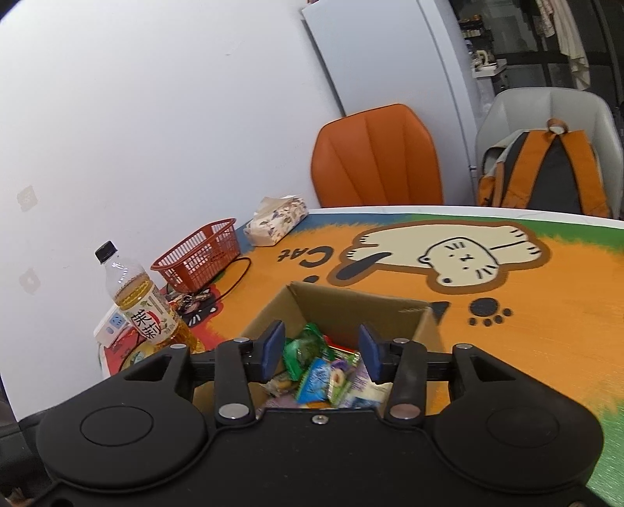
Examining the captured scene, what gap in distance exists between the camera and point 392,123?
37.87 inches

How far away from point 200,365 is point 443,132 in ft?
3.64

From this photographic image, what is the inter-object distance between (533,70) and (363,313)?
3180mm

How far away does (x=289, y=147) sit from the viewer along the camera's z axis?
3.285 ft

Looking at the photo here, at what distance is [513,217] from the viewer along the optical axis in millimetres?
406

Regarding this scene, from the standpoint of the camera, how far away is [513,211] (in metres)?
0.42

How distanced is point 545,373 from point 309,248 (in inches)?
18.36

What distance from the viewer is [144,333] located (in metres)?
0.34

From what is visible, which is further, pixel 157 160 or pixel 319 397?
pixel 157 160

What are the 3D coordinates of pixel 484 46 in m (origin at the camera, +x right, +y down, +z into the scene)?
(1.571, -2.010, 1.898)

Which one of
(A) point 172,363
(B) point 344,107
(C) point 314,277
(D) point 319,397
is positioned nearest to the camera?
(A) point 172,363

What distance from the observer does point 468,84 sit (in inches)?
33.23

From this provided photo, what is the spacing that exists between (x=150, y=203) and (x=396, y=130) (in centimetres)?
84.3

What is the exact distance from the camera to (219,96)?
2.556 ft

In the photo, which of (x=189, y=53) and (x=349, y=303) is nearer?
(x=349, y=303)

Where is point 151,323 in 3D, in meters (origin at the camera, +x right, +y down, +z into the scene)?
(-0.230, 0.091, 0.342)

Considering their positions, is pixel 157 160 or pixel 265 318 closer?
pixel 265 318

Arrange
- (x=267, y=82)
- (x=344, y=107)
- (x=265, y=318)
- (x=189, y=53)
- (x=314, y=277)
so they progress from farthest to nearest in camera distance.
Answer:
(x=344, y=107) → (x=267, y=82) → (x=189, y=53) → (x=314, y=277) → (x=265, y=318)

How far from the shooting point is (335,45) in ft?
3.08

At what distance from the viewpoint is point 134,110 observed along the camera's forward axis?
0.60 metres

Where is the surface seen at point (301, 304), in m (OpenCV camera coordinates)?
(-0.020, 0.049, 0.307)

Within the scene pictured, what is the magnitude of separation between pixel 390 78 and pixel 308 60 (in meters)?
0.35

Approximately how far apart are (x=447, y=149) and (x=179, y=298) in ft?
3.33
